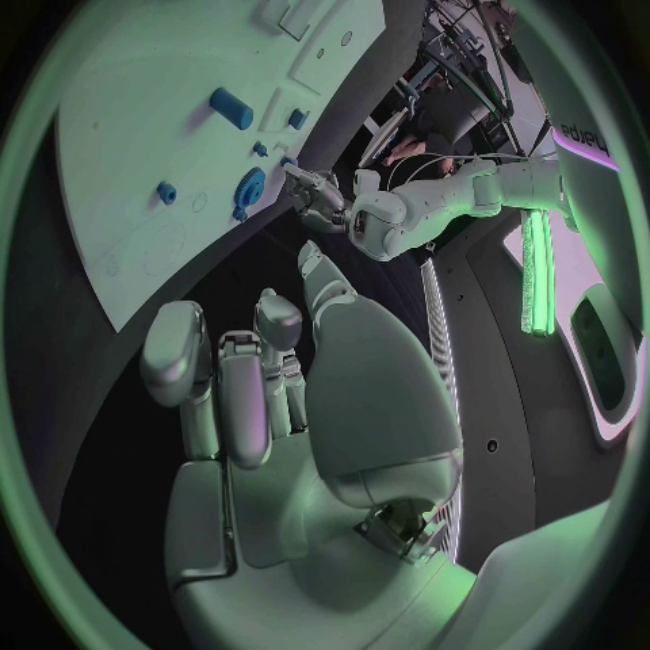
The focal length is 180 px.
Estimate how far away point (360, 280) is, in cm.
135.6
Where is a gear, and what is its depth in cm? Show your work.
Pixel: (248, 188)
Endpoints: (234, 216), (261, 171)
Size in the image = √((261 − 234)² + (216 − 171)²) = 52 px
Physical size ≈ 7.5 cm
Depth = focal length × physical size / size in the image = 180 × 7.5 / 52 = 26.0 cm
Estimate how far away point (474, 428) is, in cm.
96.1
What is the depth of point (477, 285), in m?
1.579
